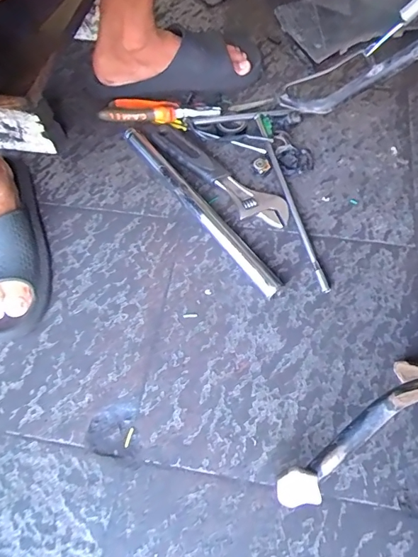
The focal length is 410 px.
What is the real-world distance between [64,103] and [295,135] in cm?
38.4

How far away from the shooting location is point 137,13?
56.7 cm

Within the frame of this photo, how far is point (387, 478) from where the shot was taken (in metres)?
0.403

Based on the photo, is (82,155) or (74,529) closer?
(74,529)

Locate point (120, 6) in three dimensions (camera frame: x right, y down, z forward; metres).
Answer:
(-0.118, -0.363, 0.550)

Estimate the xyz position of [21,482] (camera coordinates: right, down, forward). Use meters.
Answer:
(-0.189, 0.206, 0.416)

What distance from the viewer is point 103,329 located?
0.487m

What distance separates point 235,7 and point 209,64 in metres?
0.223

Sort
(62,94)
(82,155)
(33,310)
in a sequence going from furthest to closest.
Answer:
(62,94) > (82,155) > (33,310)

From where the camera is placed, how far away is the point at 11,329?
0.483 meters

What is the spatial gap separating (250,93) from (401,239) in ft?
1.090

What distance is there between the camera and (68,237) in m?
0.548

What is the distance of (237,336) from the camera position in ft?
1.562

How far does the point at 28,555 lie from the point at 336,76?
75.3 cm

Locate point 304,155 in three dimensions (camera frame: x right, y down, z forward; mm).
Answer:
(137, -175, 588)

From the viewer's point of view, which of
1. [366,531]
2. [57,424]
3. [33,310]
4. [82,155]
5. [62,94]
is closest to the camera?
[366,531]

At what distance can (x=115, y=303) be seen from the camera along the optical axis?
1.643 ft

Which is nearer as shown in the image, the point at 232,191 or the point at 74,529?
the point at 74,529

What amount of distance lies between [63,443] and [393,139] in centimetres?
59.0

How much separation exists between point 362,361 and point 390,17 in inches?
24.85

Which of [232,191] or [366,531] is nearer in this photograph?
[366,531]

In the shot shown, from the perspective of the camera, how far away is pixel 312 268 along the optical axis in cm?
51.2

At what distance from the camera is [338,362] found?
45.8 cm
